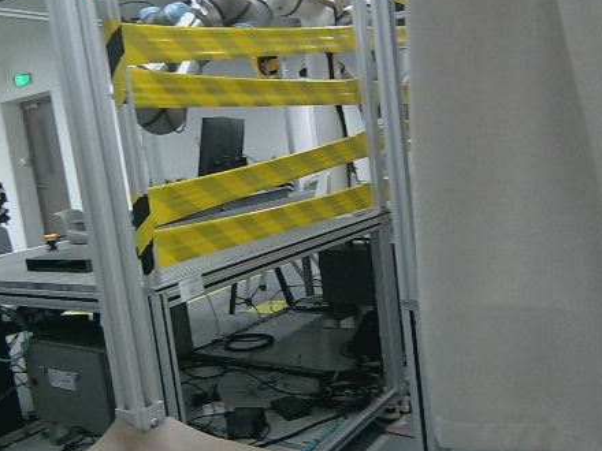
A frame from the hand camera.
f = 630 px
The surface at column 580, row 144 lies at roughly 85.9 centimetres from the camera.
From where the picture was taken, the surface at column 259, row 257 is about 177.0 centimetres away.
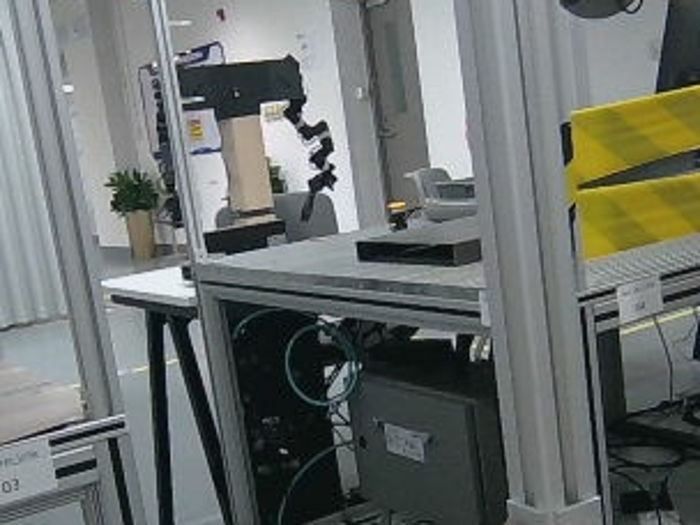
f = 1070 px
The surface at column 100, row 404 lies at roughly 103.9 centimetres from the camera.
From where the picture was taken, the surface at column 387, row 482 is about 235.3 centimetres away.
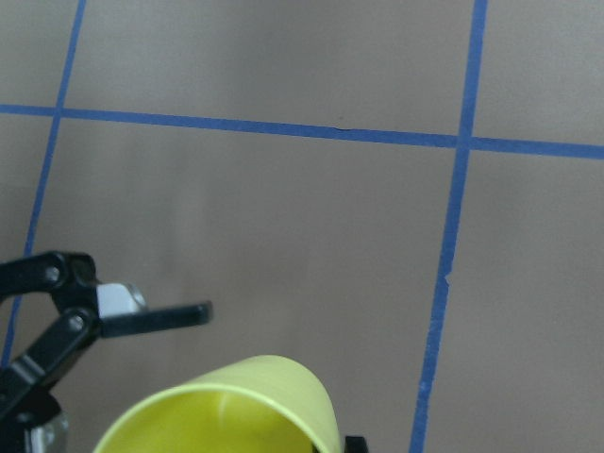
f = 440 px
The surface at column 541, row 363 lies at roughly 29.7 centimetres from the camera.
From where the picture was taken, the surface at column 325, row 258 is about 34.8 centimetres away.
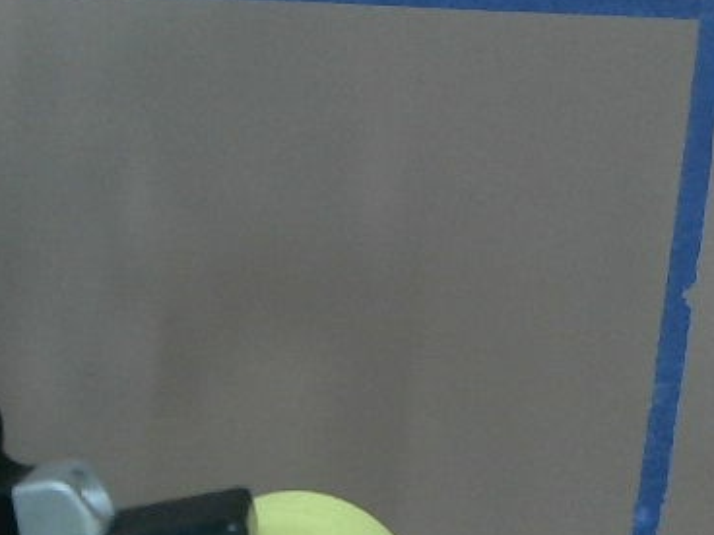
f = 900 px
The surface at column 627, row 258 lies at roughly 32.3 centimetres from the camera.
From where the picture was taken, the surface at column 546, row 464 is about 33.4 centimetres away.
